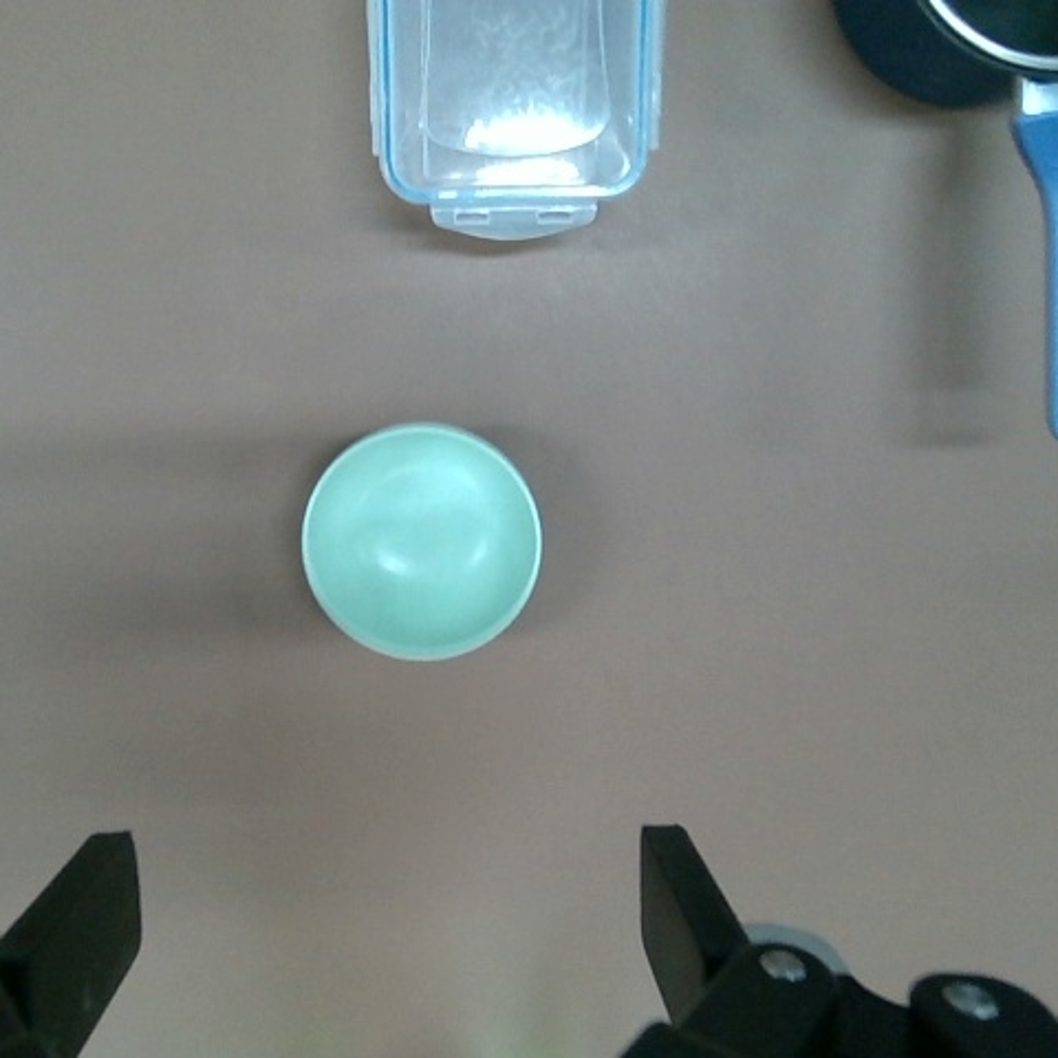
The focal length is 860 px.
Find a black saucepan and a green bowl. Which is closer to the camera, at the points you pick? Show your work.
Black saucepan: pixel (1003, 45), depth: about 38.9 cm
Green bowl: pixel (422, 541), depth: about 51.7 cm
Compare the depths: 38.9 < 51.7
Answer: black saucepan
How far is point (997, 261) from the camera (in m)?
0.48
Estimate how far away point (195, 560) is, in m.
0.54
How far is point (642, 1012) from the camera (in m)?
0.60
